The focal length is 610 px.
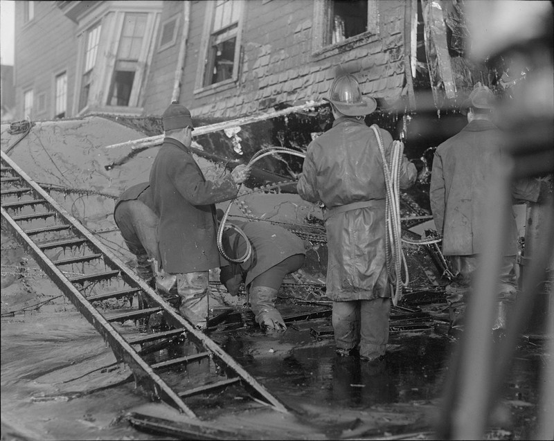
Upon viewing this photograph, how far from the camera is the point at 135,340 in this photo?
14.9 ft

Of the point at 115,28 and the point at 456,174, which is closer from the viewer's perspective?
the point at 456,174

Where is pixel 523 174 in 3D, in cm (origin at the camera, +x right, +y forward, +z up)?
(91, 225, 17)

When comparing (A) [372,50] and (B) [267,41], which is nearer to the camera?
(A) [372,50]

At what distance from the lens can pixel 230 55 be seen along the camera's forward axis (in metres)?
13.5

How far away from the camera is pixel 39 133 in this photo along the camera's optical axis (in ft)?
32.3

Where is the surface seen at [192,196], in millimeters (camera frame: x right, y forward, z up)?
(-762, 5457, 212)

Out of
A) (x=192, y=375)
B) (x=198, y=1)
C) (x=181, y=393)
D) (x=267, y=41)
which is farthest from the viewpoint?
(x=198, y=1)

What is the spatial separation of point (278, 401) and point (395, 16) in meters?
7.32

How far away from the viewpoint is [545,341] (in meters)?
5.32

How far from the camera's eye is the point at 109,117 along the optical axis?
34.1 ft

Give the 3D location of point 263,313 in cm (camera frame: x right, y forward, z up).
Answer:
(-13, 604, -92)

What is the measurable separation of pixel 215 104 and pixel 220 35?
1654mm

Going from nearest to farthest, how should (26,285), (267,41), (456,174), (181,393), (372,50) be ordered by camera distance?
(181,393)
(456,174)
(26,285)
(372,50)
(267,41)

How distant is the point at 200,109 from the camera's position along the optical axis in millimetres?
13523

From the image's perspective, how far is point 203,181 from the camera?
18.2 feet

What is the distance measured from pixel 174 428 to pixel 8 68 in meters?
35.4

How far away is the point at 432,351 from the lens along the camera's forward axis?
5.02 meters

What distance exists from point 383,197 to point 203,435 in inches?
99.5

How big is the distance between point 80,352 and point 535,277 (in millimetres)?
4072

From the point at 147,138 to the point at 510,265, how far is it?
6068 millimetres

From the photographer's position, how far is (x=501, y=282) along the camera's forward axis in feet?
17.9

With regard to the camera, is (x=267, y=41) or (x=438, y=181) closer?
(x=438, y=181)
